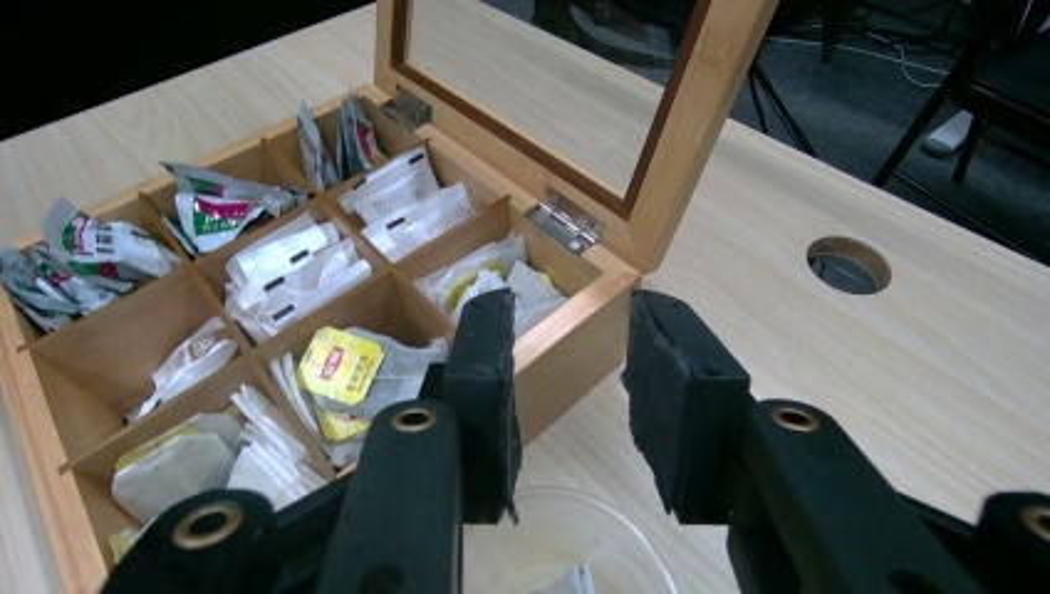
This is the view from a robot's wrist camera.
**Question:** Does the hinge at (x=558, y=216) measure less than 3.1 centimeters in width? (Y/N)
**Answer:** Y.

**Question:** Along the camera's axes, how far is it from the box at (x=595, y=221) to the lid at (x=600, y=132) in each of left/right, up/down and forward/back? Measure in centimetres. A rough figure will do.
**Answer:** Right: 0 centimeters; up: 4 centimeters; back: 1 centimeter.

